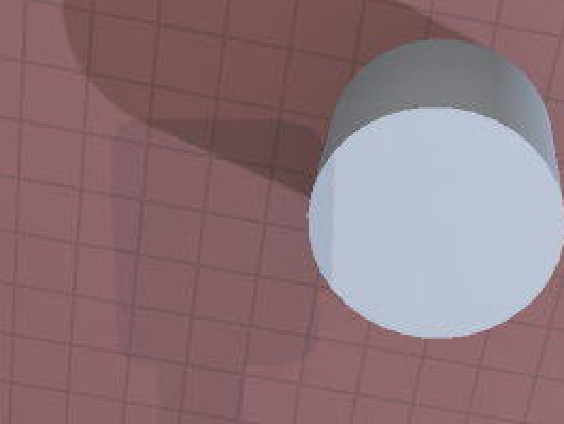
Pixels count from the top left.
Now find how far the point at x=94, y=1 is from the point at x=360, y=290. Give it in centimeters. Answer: 8.9 centimeters
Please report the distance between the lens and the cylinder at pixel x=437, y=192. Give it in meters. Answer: 0.241 meters
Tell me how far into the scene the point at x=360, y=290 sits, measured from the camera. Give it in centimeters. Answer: 25.3 centimeters
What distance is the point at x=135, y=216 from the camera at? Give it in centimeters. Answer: 30.1 centimeters
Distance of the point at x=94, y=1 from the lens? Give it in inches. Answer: 11.0 inches
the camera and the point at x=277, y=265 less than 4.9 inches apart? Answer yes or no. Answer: no
